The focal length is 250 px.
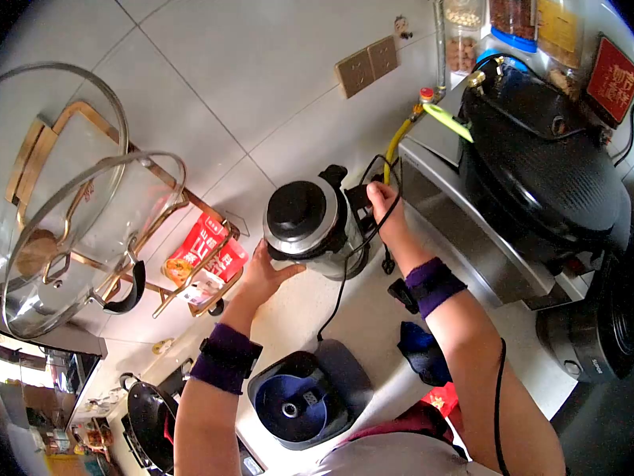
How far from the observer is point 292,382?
1.135 ft

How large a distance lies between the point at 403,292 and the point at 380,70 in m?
0.465

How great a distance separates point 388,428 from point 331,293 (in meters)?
0.372

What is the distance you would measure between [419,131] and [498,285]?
0.374 m

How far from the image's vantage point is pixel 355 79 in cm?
41.3

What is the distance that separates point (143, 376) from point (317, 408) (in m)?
0.819

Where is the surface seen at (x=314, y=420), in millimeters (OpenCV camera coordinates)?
(-5, 299, 319)

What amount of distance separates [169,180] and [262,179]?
19.3 centimetres

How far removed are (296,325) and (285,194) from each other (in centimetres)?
39.0

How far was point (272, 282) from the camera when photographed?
0.402 meters

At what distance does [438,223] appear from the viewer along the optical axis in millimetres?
528

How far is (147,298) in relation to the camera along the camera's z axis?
75.9cm

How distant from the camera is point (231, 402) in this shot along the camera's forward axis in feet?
0.934

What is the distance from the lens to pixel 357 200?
427 millimetres

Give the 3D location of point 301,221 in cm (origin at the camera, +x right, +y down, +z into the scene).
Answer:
(-2.2, -2.4, 35.2)

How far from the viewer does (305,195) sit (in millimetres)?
352

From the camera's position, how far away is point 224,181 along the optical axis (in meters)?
0.423

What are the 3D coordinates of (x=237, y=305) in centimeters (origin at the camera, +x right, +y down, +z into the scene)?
(-12.8, 10.8, 36.9)
